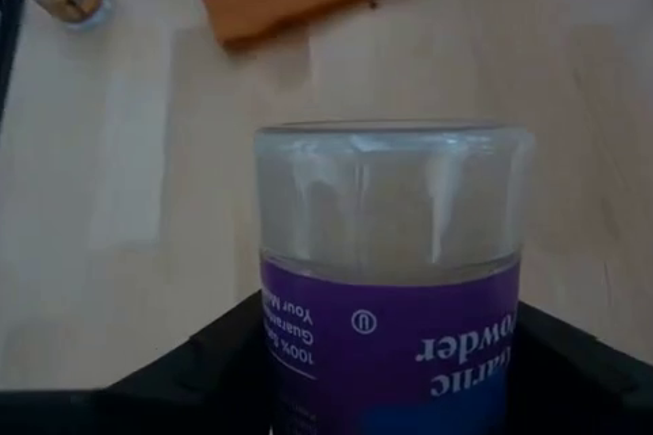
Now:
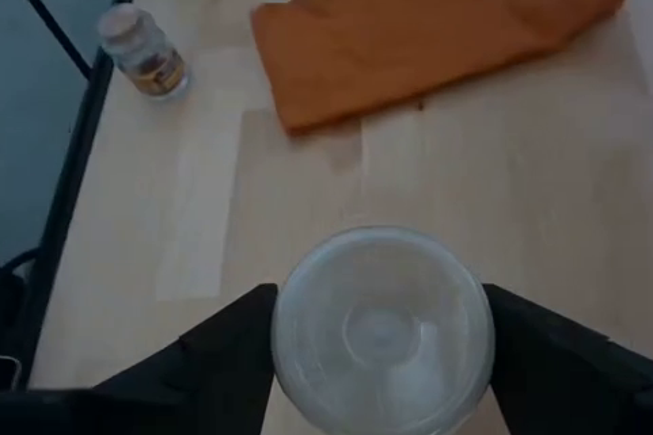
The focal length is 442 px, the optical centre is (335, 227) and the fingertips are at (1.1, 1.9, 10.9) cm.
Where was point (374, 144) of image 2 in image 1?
[323, 51]
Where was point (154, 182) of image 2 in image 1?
[80, 119]
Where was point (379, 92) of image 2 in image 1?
out of view
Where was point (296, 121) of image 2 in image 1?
[231, 31]
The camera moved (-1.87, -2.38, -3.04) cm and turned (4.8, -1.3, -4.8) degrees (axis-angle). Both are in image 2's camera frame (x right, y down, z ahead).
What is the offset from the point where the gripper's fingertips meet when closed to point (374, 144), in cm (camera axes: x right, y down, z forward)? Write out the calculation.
In image 1: (323, 51)
Lens distortion: small
Corrected for the turn = (323, 51) rotated by (-4.8, 1.3, 4.8) degrees = (346, 93)
Shift in y = 93 − 144 = -51 px
Pixels from centre = 93 − 227 = -134 px
Depth = (focal length × move down − pixels from centre × move ahead) ÷ shift = (442 × (-2.38) − (-134) × (-3.04)) ÷ (-51) = (-1051.96 − 407.36) ÷ (-51) = -1459.32 ÷ (-51) = 28.6 cm
Right of the camera = (x − centre x) × depth ÷ focal length = (374 − 335) × 28.6 ÷ 442 = 2.5 cm
Down from the camera = (y − centre y) × depth ÷ focal length = (144 − 227) × 28.6 ÷ 442 = -5.4 cm
Offset = (right, down, depth) − fingertips = (2.5, -5.4, 28.6) − (1.1, 1.9, 10.9) = (1.4, -7.3, 17.7) cm
Is that point where the fingertips would close? no
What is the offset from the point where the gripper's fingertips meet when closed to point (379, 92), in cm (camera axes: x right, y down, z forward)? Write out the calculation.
In image 1: out of view, so can't triangulate
Depth by eye ≈ 28.6 cm
Right of the camera = (x − centre x) × depth ÷ focal length = (379 − 335) × 28.6 ÷ 442 = 2.8 cm
Down from the camera = (y − centre y) × depth ÷ focal length = (92 − 227) × 28.6 ÷ 442 = -8.7 cm
Offset = (right, down, depth) − fingertips = (2.8, -8.7, 28.6) − (1.1, 1.9, 10.9) = (1.7, -10.6, 17.7) cm
Is that point where the fingertips would close? no
